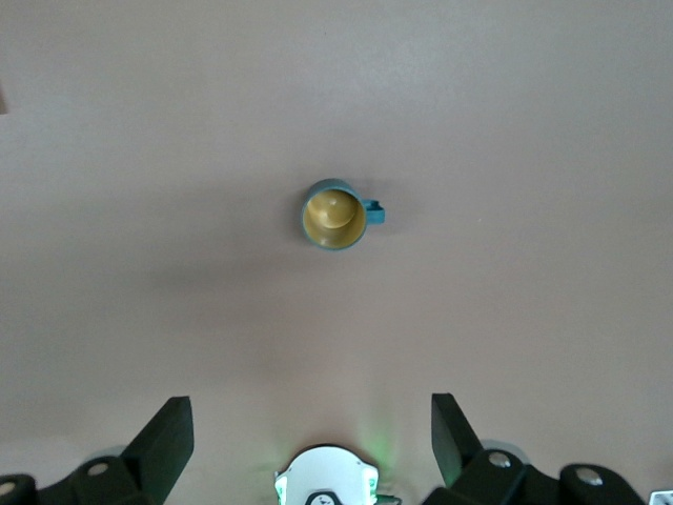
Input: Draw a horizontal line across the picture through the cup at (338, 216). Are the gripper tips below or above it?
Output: The gripper tips appear below the cup at (338, 216) in the picture.
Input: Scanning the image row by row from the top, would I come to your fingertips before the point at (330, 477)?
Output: Yes.
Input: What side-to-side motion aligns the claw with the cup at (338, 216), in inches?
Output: 0.5 inches to the right to line up with the cup at (338, 216).
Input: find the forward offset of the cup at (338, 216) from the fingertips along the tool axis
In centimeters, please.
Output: Around 42.8 centimeters forward.
